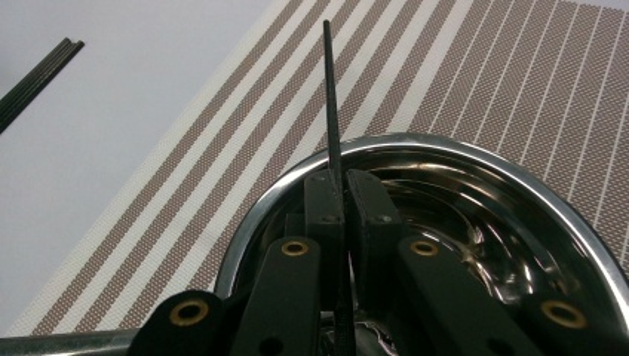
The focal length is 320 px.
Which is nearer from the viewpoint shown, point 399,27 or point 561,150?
point 561,150

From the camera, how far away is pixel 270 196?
0.436 ft

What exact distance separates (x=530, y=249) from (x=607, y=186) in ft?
0.260

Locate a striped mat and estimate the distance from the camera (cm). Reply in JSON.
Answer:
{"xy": [460, 82], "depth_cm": 20.2}

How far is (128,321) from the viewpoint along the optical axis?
6.84 inches

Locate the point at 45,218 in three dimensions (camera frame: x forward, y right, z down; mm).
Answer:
(215, -180, 28)

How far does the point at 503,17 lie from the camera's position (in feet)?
0.718

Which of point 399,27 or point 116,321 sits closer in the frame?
point 116,321

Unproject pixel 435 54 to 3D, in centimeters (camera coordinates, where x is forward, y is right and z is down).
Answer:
(21.5, 8.2, -8.3)

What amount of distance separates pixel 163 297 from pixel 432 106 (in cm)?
19.2

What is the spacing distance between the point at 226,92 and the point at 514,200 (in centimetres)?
19.2

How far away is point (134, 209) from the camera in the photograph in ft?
0.670

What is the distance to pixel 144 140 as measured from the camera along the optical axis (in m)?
0.228

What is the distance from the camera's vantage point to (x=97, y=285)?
0.611 ft

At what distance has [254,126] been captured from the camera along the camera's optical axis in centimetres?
21.5

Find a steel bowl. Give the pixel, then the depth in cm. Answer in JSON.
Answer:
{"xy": [519, 215], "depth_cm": 12.3}

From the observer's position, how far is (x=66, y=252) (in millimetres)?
200

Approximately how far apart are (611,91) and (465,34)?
0.294 feet

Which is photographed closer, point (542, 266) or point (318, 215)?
point (318, 215)

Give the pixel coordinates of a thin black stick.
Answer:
(331, 97)
